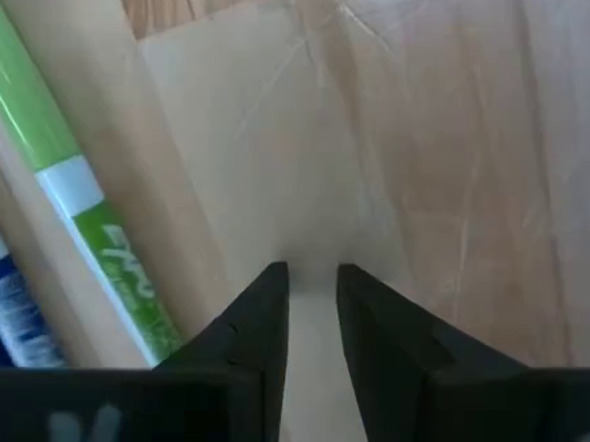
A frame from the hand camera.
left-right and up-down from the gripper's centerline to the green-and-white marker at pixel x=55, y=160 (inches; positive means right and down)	[-2, -1]
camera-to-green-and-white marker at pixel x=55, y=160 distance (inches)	4
